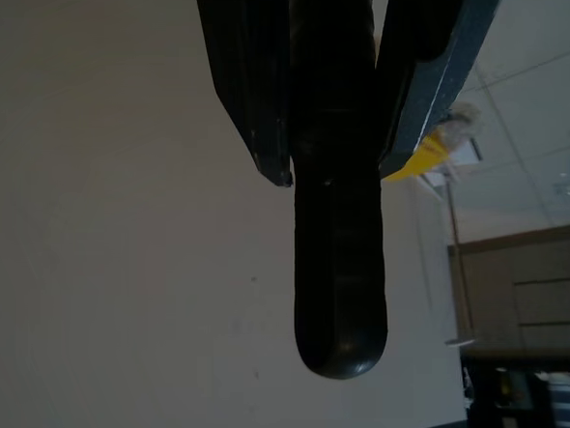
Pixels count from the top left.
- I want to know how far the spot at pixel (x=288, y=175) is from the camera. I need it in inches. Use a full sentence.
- The estimated depth of the spot at pixel (x=288, y=175) from the camera is 3.5 inches.
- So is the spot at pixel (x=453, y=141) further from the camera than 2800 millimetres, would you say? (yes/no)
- no
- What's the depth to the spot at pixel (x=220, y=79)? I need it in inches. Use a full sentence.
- The estimated depth of the spot at pixel (x=220, y=79) from the camera is 2.8 inches.
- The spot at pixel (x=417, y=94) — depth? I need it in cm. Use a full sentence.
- In camera coordinates, the spot at pixel (x=417, y=94) has a depth of 7.3 centimetres.
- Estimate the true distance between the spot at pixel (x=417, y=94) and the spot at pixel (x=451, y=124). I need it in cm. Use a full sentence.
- From the spot at pixel (x=417, y=94) to the spot at pixel (x=451, y=124) it is 125.9 centimetres.
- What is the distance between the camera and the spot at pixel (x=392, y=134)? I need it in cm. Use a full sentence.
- The spot at pixel (x=392, y=134) appears at a camera distance of 8.1 centimetres.
